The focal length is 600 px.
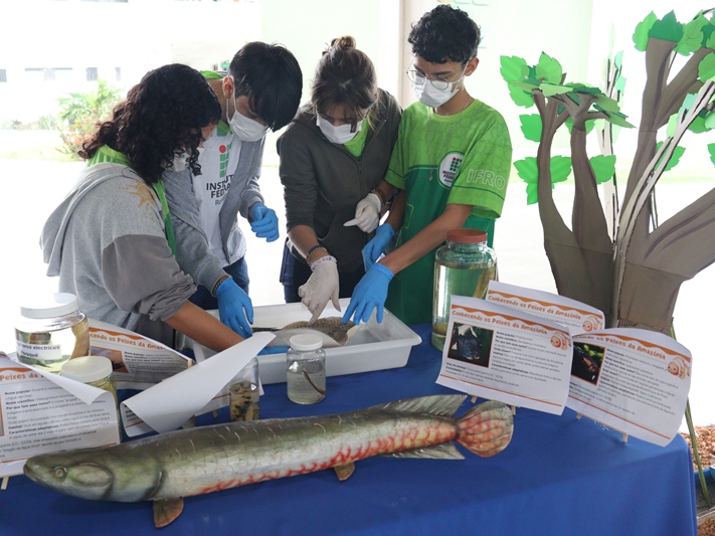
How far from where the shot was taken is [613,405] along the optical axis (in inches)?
44.2

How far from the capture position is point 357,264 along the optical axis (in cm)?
208

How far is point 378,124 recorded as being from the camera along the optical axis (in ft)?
6.33

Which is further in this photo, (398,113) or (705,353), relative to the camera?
(705,353)

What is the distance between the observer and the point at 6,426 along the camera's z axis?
0.95 meters

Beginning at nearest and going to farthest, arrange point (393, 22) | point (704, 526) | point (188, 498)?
point (188, 498)
point (704, 526)
point (393, 22)

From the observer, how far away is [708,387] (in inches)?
132

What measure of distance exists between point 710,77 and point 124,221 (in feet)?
4.16

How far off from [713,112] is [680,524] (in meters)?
0.86

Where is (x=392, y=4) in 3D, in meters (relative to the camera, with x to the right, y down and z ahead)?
(0.44, -3.33, 7.63)

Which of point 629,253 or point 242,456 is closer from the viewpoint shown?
point 242,456

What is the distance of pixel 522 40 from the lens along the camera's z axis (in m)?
10.5

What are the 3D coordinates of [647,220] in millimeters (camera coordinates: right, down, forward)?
(717, -117, 1499)

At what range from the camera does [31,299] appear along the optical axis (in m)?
1.00

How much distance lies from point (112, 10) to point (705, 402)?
10.7 m

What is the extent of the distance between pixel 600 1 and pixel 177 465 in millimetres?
12244

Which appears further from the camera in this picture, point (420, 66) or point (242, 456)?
point (420, 66)

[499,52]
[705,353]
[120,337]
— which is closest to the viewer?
[120,337]

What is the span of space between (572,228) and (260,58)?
0.94 metres

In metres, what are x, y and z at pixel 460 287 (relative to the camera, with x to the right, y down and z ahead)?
(0.26, 0.05, 1.52)

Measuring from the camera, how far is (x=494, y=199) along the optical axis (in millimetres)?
1695

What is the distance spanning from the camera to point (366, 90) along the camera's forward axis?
1640 millimetres

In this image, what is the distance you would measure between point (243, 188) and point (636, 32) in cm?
119
